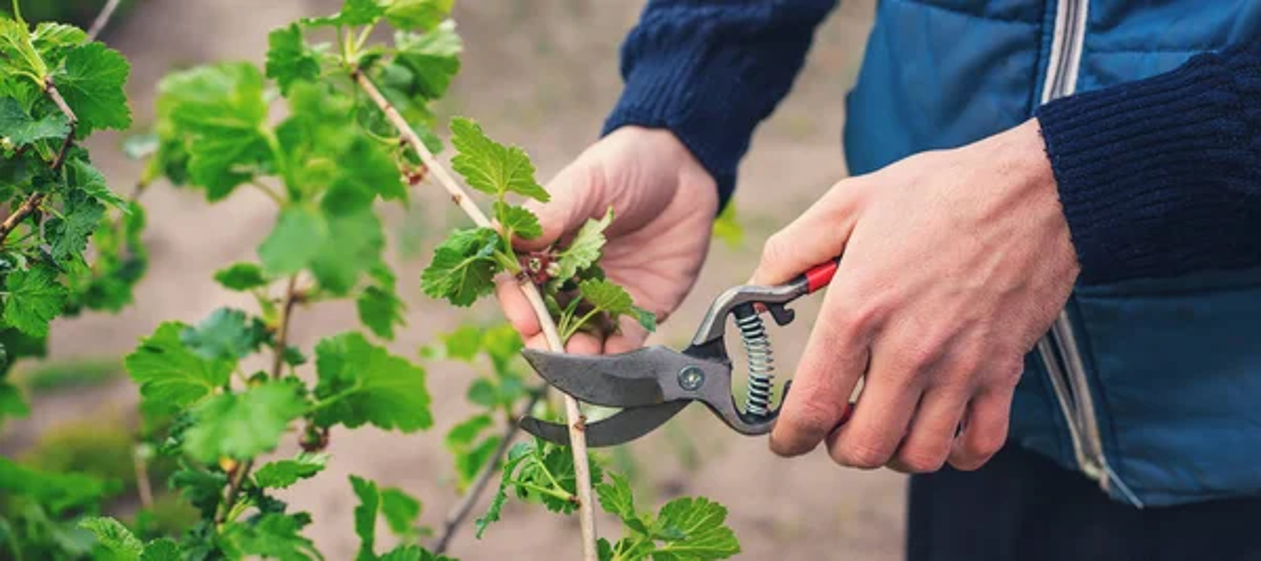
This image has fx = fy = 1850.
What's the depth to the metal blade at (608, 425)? Around 65.4cm.
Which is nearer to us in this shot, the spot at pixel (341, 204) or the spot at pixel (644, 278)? The spot at pixel (341, 204).
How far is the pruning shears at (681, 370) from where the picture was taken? Around 65.3cm.
